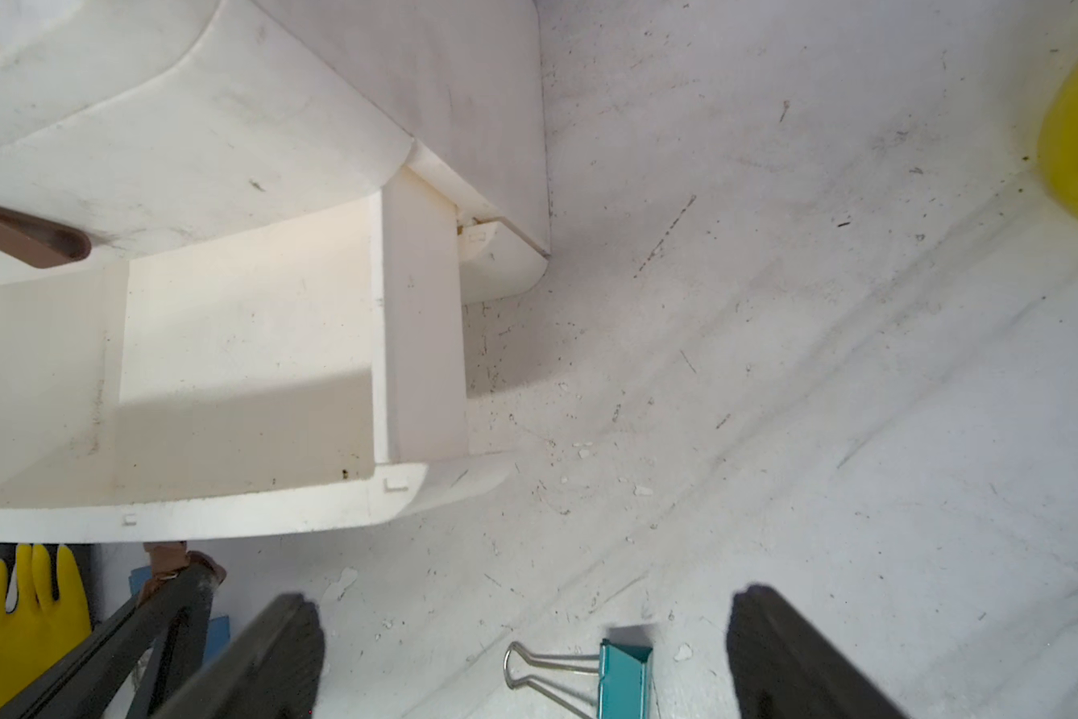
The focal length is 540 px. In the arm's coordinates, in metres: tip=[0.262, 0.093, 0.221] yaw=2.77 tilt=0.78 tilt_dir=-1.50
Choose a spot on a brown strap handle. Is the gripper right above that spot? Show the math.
Brown strap handle: at (31, 238)
Spot straight below the gripper: (674, 505)
Gap right in the picture ≈ -0.187 m
Gap up in the picture ≈ 0.092 m
Picture right, in the arm's axes = (cos(yaw), sin(yaw)) = (cos(2.77), sin(2.77)) = (-0.932, 0.363)
Picture up, in the arm's axes = (-sin(yaw), cos(yaw)) = (-0.363, -0.932)
Move = gap right × picture right + gap up × picture up = -0.187 × (-0.932, 0.363) + 0.092 × (-0.363, -0.932) = (0.141, -0.154) m
Goal = tip + move = (0.262, 0.093) + (0.141, -0.154) = (0.403, -0.061) m
Distance to move = √(0.141² + (-0.154)²) = 0.209 m
Lined up (within 0.02 m)? 0.209 ≥ 0.02, so no
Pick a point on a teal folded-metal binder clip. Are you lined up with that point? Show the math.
Teal folded-metal binder clip: at (616, 718)
Spot straight below the gripper: (674, 505)
Gap right in the picture ≈ -0.031 m
Gap up in the picture ≈ -0.094 m
Picture right, in the arm's axes = (cos(yaw), sin(yaw)) = (cos(2.77), sin(2.77)) = (-0.932, 0.363)
Picture up, in the arm's axes = (-sin(yaw), cos(yaw)) = (-0.363, -0.932)
Move = gap right × picture right + gap up × picture up = -0.031 × (-0.932, 0.363) + (-0.094) × (-0.363, -0.932) = (0.063, 0.076) m
Goal = tip + move = (0.262, 0.093) + (0.063, 0.076) = (0.325, 0.169) m
Distance to move = √(0.063² + 0.076²) = 0.099 m
Lined up (within 0.02 m)? 0.099 ≥ 0.02, so no
